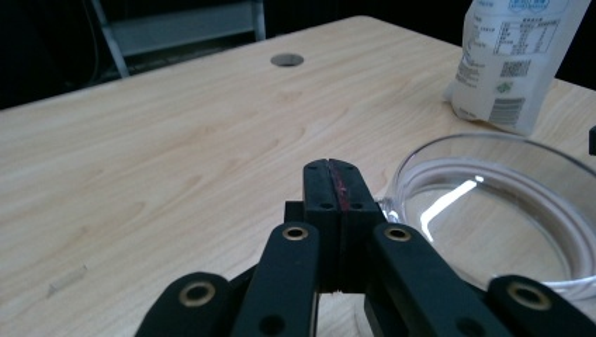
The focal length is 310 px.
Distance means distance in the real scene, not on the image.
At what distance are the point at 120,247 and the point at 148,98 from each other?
0.211 meters

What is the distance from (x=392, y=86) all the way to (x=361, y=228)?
346 millimetres

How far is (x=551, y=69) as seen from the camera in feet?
0.865

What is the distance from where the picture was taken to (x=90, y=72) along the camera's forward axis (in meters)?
1.474

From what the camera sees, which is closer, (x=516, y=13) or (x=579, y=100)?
(x=516, y=13)

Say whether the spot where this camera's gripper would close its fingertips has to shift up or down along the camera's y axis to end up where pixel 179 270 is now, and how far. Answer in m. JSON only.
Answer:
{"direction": "down", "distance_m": 0.060}

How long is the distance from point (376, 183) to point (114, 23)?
149.1 cm

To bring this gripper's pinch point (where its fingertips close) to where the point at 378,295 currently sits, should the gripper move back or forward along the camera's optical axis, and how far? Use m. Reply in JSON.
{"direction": "back", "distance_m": 0.040}

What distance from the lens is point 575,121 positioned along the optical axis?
0.331 meters

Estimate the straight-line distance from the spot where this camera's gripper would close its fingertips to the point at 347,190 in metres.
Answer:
0.020

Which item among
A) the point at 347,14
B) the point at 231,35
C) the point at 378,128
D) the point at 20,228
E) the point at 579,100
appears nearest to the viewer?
the point at 20,228

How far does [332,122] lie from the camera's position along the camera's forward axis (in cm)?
33.0

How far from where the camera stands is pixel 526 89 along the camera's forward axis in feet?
0.912

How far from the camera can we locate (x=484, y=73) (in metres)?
0.280

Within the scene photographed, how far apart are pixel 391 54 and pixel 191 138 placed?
0.327 meters

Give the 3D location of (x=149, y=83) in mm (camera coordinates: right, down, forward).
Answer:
(-192, -111, 393)

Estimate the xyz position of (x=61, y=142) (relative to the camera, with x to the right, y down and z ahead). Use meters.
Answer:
(-0.237, -0.026, 0.303)

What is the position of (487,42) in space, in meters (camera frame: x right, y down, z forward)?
(0.164, -0.110, 0.263)

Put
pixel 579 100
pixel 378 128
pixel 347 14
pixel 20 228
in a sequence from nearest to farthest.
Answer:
pixel 20 228 → pixel 378 128 → pixel 579 100 → pixel 347 14

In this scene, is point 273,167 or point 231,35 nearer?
point 273,167

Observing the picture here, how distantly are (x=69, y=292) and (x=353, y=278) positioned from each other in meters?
0.198

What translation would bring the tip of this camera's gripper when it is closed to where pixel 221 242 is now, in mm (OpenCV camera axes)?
(-65, 45, 106)

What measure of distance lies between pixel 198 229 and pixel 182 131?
5.21 inches

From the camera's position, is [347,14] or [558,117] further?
[347,14]

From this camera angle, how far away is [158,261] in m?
0.208

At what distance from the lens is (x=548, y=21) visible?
0.781ft

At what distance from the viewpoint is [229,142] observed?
30.4 centimetres
